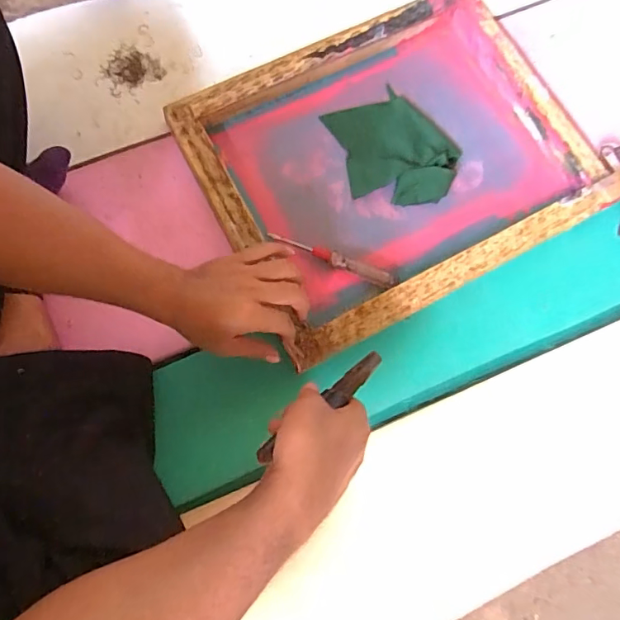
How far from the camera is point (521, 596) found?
55.0 centimetres

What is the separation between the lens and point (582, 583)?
22.10 inches

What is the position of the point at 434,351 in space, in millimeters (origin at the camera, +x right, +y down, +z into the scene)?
(146, 48, 593)

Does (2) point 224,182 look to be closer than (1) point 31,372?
No

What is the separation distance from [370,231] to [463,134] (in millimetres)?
191

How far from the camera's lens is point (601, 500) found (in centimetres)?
59.1

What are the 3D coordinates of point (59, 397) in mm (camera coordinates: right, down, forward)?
(-255, 89, 462)

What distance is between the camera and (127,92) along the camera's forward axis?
0.603m

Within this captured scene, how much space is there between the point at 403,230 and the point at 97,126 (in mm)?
424

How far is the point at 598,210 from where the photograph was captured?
2.011ft

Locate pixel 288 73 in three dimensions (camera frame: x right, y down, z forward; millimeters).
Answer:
(-30, -310, 606)

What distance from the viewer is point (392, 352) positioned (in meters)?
0.591

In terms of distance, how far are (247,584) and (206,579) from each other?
25mm

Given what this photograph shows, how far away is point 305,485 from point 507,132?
54.6 centimetres

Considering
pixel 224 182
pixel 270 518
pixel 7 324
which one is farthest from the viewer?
pixel 224 182

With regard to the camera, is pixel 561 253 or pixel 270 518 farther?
pixel 561 253

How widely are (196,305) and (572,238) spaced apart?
49.2 centimetres

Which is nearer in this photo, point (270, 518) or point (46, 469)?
point (270, 518)

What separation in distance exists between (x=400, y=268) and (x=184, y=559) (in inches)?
16.32

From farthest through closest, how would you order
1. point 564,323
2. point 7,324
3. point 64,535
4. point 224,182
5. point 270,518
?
point 564,323, point 224,182, point 7,324, point 64,535, point 270,518

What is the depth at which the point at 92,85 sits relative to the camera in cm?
59.7

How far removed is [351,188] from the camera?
61.5 cm

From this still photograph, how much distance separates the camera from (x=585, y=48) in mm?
715
